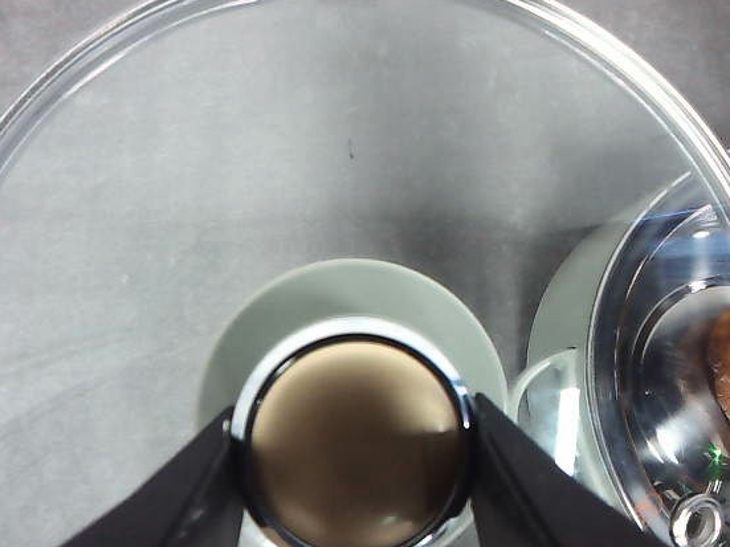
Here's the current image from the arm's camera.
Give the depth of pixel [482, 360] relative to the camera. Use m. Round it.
0.28 meters
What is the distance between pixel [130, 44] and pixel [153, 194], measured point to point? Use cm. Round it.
33 centimeters
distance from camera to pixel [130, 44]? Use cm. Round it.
15 centimeters
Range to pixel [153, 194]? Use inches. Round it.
18 inches
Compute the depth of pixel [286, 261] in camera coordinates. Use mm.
444 millimeters
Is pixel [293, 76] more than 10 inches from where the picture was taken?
Yes
